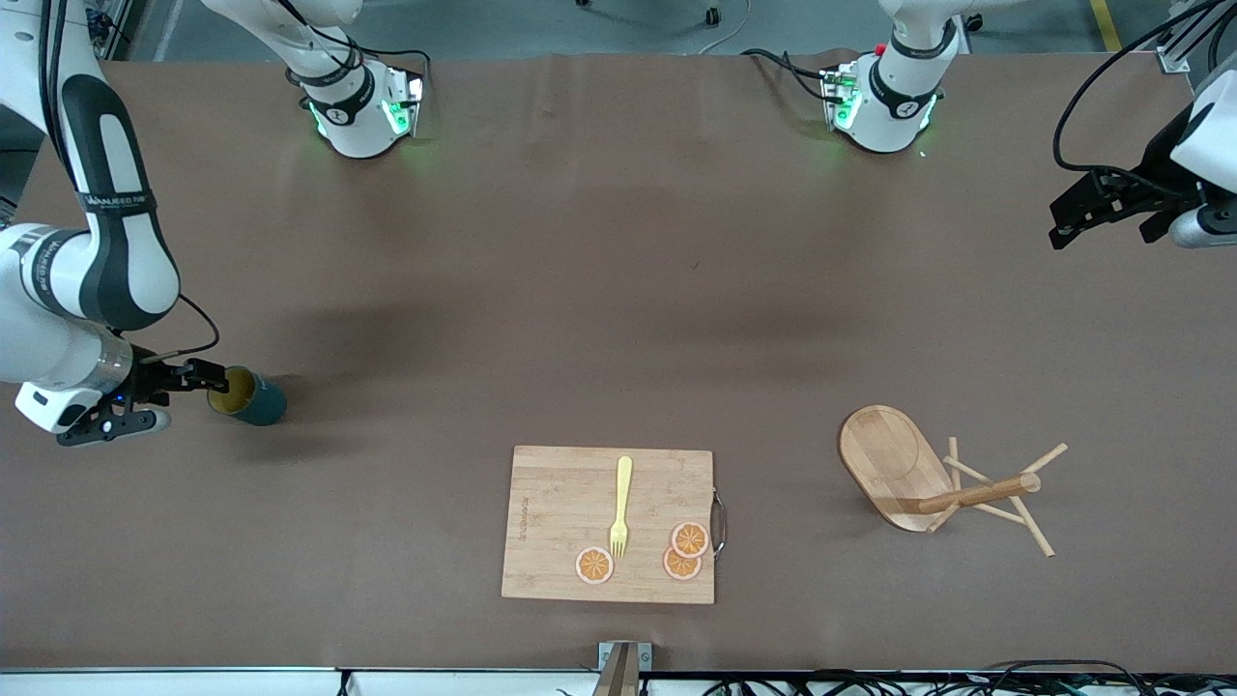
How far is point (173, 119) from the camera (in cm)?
133.3
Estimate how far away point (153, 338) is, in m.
1.157
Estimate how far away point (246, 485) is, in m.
1.062
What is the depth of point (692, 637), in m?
0.970
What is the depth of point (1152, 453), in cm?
105.3
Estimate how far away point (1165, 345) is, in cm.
112.0
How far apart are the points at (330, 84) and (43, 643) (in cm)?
100.1
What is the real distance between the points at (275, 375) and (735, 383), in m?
0.814
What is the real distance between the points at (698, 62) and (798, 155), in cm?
30.3
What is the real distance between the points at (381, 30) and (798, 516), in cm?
239.7
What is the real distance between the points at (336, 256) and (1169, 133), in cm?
121.1
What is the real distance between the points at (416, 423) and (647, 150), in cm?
69.2
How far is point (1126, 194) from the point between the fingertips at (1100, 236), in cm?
10.1
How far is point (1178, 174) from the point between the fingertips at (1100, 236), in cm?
14.0
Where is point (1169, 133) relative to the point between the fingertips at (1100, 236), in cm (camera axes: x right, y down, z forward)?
-4.4, -6.0, -13.2
